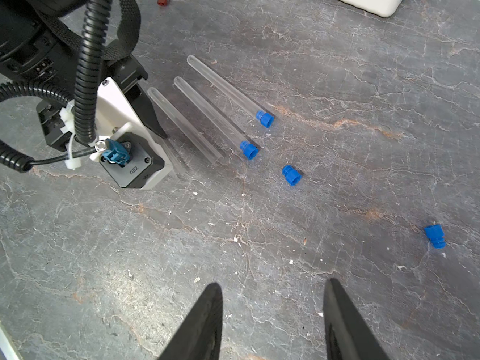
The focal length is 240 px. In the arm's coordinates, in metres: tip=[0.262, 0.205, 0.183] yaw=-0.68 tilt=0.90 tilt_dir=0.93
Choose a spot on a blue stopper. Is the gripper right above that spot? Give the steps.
Blue stopper: at (290, 174)
Going straight down, the gripper lands at: (278, 291)
Error right in the picture ~ 0.016 m
Error up in the picture ~ 0.115 m
Picture right, in the arm's axes = (cos(yaw), sin(yaw)) = (cos(-0.68), sin(-0.68)) = (0.778, -0.629)
Picture up, in the arm's axes = (-sin(yaw), cos(yaw)) = (0.629, 0.778)
Move = error right * picture right + error up * picture up = 0.016 * (0.778, -0.629) + 0.115 * (0.629, 0.778) = (0.085, 0.079) m
Target = tip + move = (0.262, 0.205) + (0.085, 0.079) = (0.347, 0.284) m
Length of the move = sqrt(0.085**2 + 0.079**2) = 0.116 m
Lined up (within 0.02 m)? 0.116 >= 0.02, so no
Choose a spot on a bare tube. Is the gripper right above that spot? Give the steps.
Bare tube: at (203, 145)
Going straight down, the gripper lands at: (278, 291)
Error right in the picture ~ -0.094 m
Error up in the picture ~ 0.156 m
Picture right, in the arm's axes = (cos(yaw), sin(yaw)) = (cos(-0.68), sin(-0.68)) = (0.778, -0.629)
Picture up, in the arm's axes = (-sin(yaw), cos(yaw)) = (0.629, 0.778)
Move = error right * picture right + error up * picture up = -0.094 * (0.778, -0.629) + 0.156 * (0.629, 0.778) = (0.025, 0.180) m
Target = tip + move = (0.262, 0.205) + (0.025, 0.180) = (0.287, 0.385) m
Length of the move = sqrt(0.025**2 + 0.180**2) = 0.182 m
Lined up (within 0.02 m)? 0.182 >= 0.02, so no
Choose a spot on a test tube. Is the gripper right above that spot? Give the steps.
Test tube: at (230, 91)
Going straight down, the gripper lands at: (278, 291)
Error right in the picture ~ -0.065 m
Error up in the picture ~ 0.234 m
Picture right, in the arm's axes = (cos(yaw), sin(yaw)) = (cos(-0.68), sin(-0.68)) = (0.778, -0.629)
Picture up, in the arm's axes = (-sin(yaw), cos(yaw)) = (0.629, 0.778)
Move = error right * picture right + error up * picture up = -0.065 * (0.778, -0.629) + 0.234 * (0.629, 0.778) = (0.097, 0.223) m
Target = tip + move = (0.262, 0.205) + (0.097, 0.223) = (0.359, 0.428) m
Length of the move = sqrt(0.097**2 + 0.223**2) = 0.243 m
Lined up (within 0.02 m)? 0.243 >= 0.02, so no
